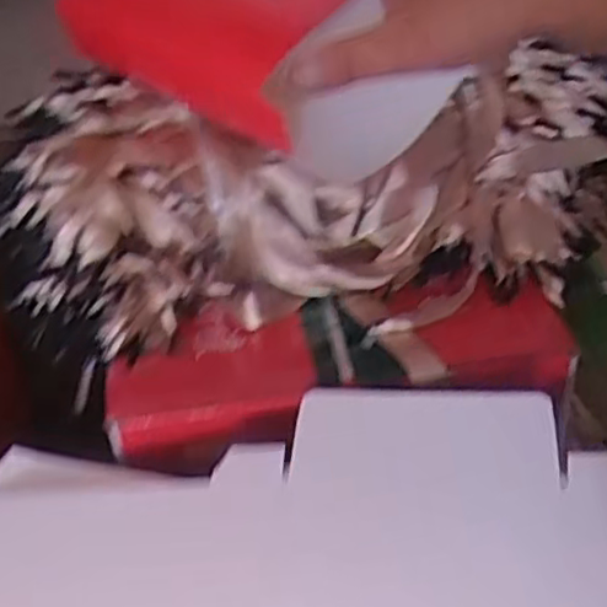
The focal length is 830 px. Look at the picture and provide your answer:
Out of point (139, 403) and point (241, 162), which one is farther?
point (241, 162)

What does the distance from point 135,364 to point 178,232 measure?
8.6 cm

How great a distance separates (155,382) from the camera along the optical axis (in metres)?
0.462

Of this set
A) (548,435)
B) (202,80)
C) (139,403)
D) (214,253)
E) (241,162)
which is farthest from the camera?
(202,80)

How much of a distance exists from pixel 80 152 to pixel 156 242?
2.87 inches

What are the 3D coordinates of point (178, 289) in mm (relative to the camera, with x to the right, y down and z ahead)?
(-73, -8, 488)

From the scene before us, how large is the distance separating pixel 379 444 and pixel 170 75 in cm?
40.3

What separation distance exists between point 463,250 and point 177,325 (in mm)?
186

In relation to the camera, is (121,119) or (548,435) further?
(121,119)

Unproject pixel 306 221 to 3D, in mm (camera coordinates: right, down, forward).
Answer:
(2, -52, 530)

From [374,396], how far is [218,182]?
0.178 metres

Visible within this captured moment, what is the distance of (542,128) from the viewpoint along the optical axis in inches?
21.48

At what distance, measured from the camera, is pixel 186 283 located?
0.489 metres

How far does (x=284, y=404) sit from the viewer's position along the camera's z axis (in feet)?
1.498

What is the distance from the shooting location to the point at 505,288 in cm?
51.0

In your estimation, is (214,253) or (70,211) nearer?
(70,211)

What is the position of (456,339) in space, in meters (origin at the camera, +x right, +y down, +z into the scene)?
(0.090, 0.021, 0.484)

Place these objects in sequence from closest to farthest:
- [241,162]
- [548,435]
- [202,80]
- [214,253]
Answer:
[548,435] < [241,162] < [214,253] < [202,80]

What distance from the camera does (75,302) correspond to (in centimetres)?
49.1

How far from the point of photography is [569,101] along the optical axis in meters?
0.562

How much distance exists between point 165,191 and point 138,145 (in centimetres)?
3.7

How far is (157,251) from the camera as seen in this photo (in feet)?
1.603

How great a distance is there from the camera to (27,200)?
0.493 metres
